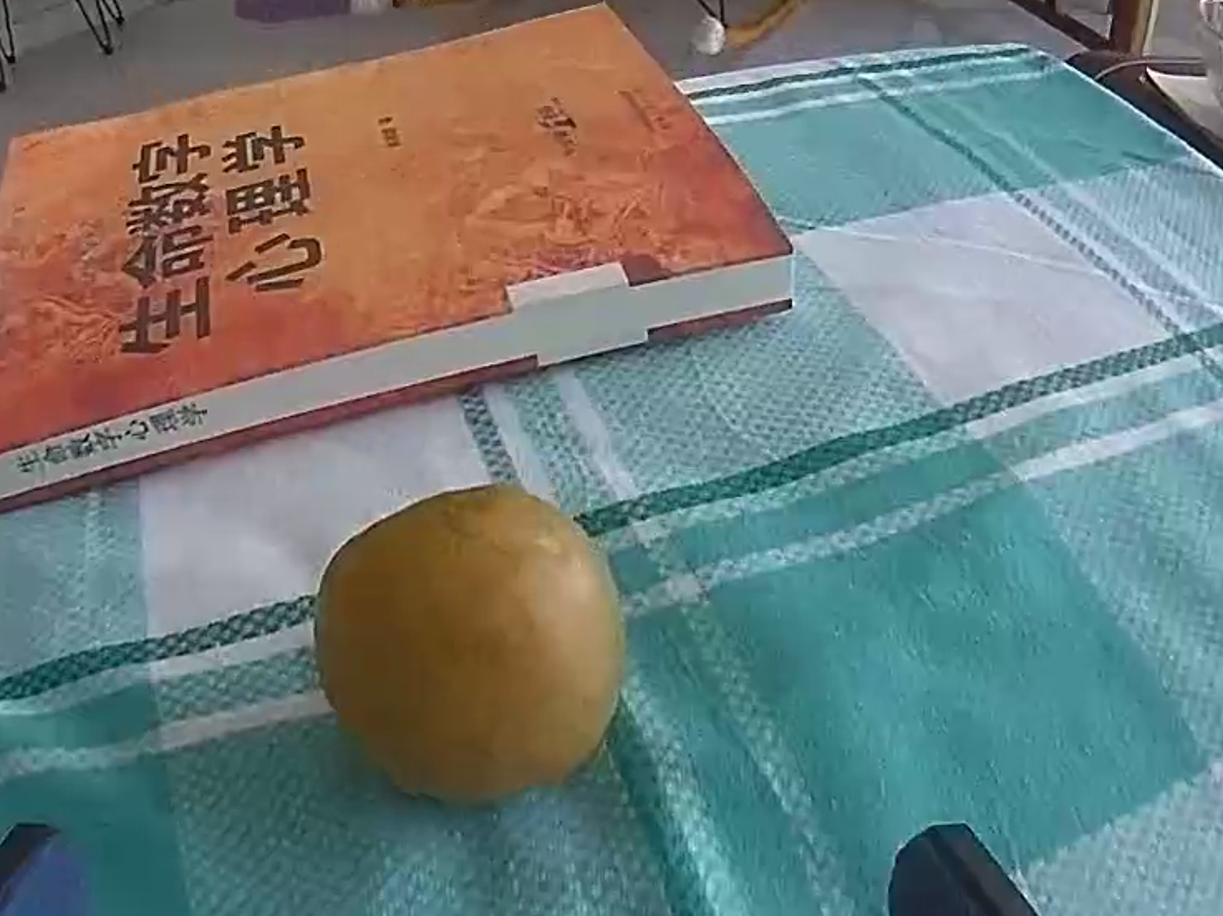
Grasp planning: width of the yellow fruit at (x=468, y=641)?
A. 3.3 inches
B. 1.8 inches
B
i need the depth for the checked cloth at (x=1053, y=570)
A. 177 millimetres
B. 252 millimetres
A
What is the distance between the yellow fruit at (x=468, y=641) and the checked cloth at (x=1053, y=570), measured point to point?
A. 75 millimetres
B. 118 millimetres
B
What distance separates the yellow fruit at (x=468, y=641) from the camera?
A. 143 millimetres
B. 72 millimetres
A
